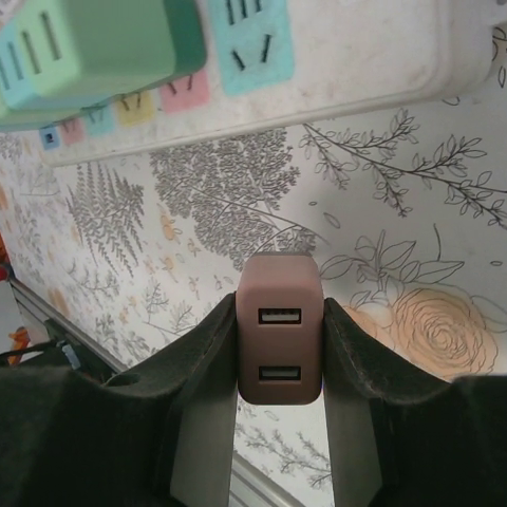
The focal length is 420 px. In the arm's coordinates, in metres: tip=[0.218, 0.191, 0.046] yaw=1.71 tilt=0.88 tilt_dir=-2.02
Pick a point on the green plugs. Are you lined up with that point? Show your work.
Green plugs: at (94, 42)
Going straight down, the gripper lands at: (342, 274)
Offset right in the picture ≈ -0.036 m
Offset up in the picture ≈ 0.085 m
Picture right, in the arm's axes = (cos(yaw), sin(yaw)) = (cos(1.71), sin(1.71)) = (-0.139, 0.990)
Picture up, in the arm's axes = (-sin(yaw), cos(yaw)) = (-0.990, -0.139)
Move = offset right × picture right + offset up × picture up = -0.036 × (-0.139, 0.990) + 0.085 × (-0.990, -0.139) = (-0.079, -0.047) m
Goal = tip + move = (0.218, 0.191) + (-0.079, -0.047) = (0.139, 0.144) m
Length of the move = √((-0.079)² + (-0.047)²) = 0.092 m
Lined up (within 0.02 m)? 0.092 ≥ 0.02, so no
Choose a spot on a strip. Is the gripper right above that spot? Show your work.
Strip: at (369, 53)
Going straight down, the gripper lands at: (342, 274)
Offset right in the picture ≈ 0.027 m
Offset up in the picture ≈ 0.082 m
Picture right, in the arm's axes = (cos(yaw), sin(yaw)) = (cos(1.71), sin(1.71)) = (-0.139, 0.990)
Picture up, in the arm's axes = (-sin(yaw), cos(yaw)) = (-0.990, -0.139)
Move = offset right × picture right + offset up × picture up = 0.027 × (-0.139, 0.990) + 0.082 × (-0.990, -0.139) = (-0.085, 0.015) m
Goal = tip + move = (0.218, 0.191) + (-0.085, 0.015) = (0.133, 0.206) m
Length of the move = √((-0.085)² + 0.015²) = 0.086 m
Lined up (within 0.02 m)? 0.086 ≥ 0.02, so no
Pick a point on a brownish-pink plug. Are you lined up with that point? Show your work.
Brownish-pink plug: at (278, 339)
Going straight down, the gripper lands at: (342, 274)
Offset right in the picture ≈ 0.020 m, after correcting for the viewing angle (in raw pixels, the point is left of the landing spot)
Offset up in the picture ≈ 0.005 m, after correcting for the viewing angle (in raw pixels, the point is below the landing spot)
Picture right, in the arm's axes = (cos(yaw), sin(yaw)) = (cos(1.71), sin(1.71)) = (-0.139, 0.990)
Picture up, in the arm's axes = (-sin(yaw), cos(yaw)) = (-0.990, -0.139)
Move = offset right × picture right + offset up × picture up = 0.020 × (-0.139, 0.990) + 0.005 × (-0.990, -0.139) = (-0.008, 0.019) m
Goal = tip + move = (0.218, 0.191) + (-0.008, 0.019) = (0.210, 0.210) m
Length of the move = √((-0.008)² + 0.019²) = 0.021 m
Lined up (within 0.02 m)? 0.021 ≥ 0.02, so no
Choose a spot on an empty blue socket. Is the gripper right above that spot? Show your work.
Empty blue socket: at (251, 37)
Going straight down, the gripper lands at: (342, 274)
Offset right in the picture ≈ -0.015 m
Offset up in the picture ≈ 0.086 m
Picture right, in the arm's axes = (cos(yaw), sin(yaw)) = (cos(1.71), sin(1.71)) = (-0.139, 0.990)
Picture up, in the arm's axes = (-sin(yaw), cos(yaw)) = (-0.990, -0.139)
Move = offset right × picture right + offset up × picture up = -0.015 × (-0.139, 0.990) + 0.086 × (-0.990, -0.139) = (-0.083, -0.027) m
Goal = tip + move = (0.218, 0.191) + (-0.083, -0.027) = (0.135, 0.164) m
Length of the move = √((-0.083)² + (-0.027)²) = 0.087 m
Lined up (within 0.02 m)? 0.087 ≥ 0.02, so no
